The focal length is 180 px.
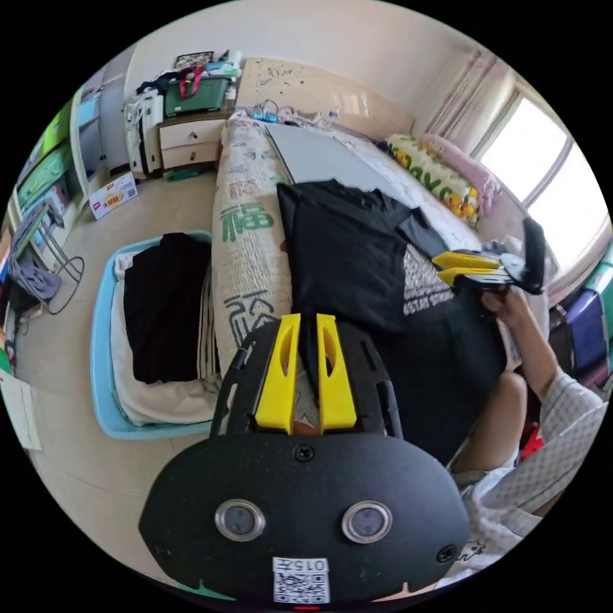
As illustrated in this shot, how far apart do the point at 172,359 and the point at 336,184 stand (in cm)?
57.0

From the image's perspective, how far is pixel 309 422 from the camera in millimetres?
165

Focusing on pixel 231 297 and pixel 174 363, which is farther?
pixel 174 363

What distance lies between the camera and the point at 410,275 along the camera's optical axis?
0.989 ft

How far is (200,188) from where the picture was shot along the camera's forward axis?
0.949 meters

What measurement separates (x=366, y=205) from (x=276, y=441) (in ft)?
1.544

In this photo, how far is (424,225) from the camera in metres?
0.439

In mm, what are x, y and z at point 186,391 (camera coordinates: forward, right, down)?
(335, -284, 186)

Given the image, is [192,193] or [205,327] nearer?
[205,327]

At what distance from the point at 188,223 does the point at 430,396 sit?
47.63 inches

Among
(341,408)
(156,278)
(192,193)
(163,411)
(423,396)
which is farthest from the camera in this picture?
(192,193)

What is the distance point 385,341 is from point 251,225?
0.904ft

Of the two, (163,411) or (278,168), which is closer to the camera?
(163,411)

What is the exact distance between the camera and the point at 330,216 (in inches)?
11.55

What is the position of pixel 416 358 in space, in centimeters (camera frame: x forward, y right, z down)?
(21.7, 15.1, 6.5)

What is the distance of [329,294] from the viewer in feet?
0.699

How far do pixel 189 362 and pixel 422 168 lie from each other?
5.822 ft

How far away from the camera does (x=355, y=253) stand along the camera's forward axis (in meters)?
0.264

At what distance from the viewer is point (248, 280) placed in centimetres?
22.8

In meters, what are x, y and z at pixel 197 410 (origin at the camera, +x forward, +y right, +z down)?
(0.304, -0.236, 0.210)

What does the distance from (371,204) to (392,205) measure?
0.373 feet

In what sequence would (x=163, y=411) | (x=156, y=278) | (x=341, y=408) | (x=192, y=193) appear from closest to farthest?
(x=341, y=408) < (x=163, y=411) < (x=156, y=278) < (x=192, y=193)

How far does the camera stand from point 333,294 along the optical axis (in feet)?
0.698
